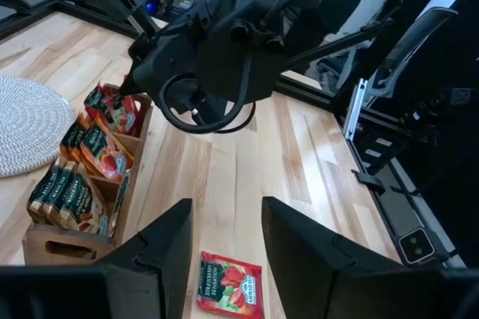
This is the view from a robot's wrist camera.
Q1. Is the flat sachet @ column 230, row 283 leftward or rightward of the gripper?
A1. Right

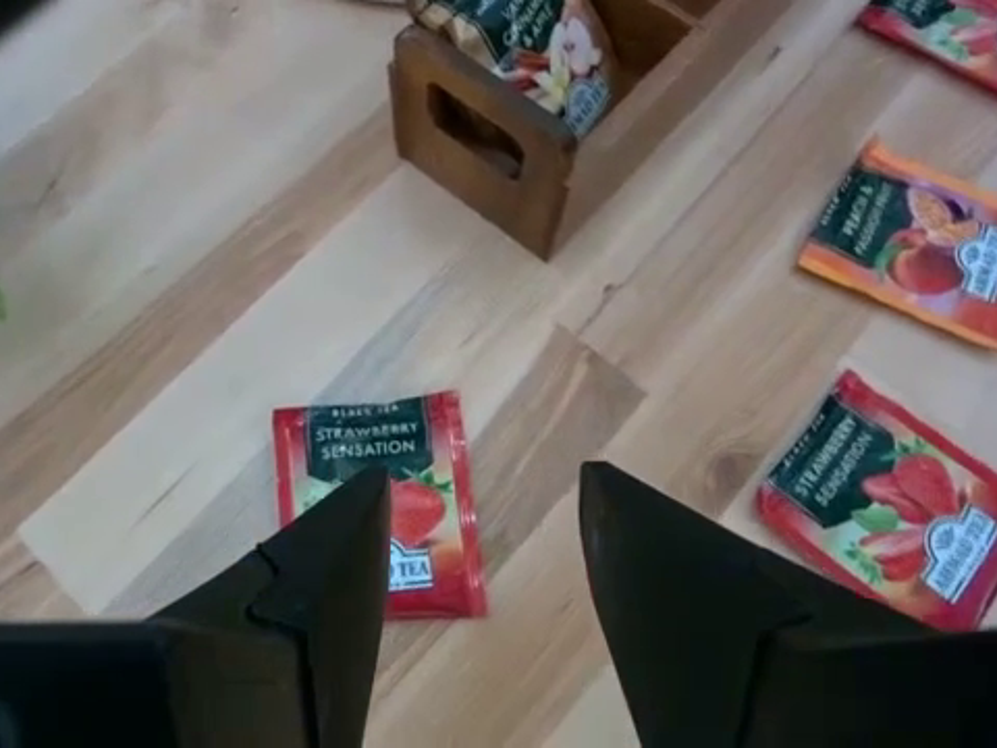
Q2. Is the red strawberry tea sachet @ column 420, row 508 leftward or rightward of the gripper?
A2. Left

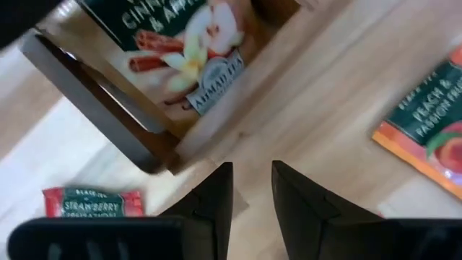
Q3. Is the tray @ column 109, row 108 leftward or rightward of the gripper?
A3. Left

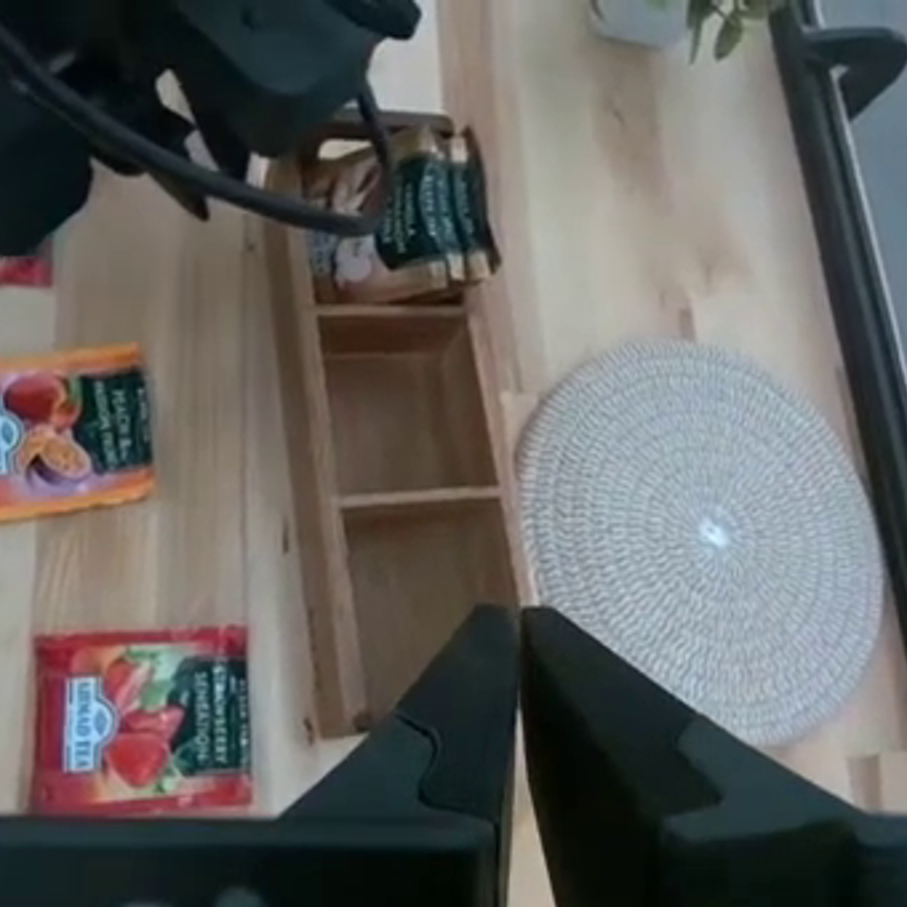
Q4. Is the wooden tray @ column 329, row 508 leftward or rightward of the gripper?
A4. Left

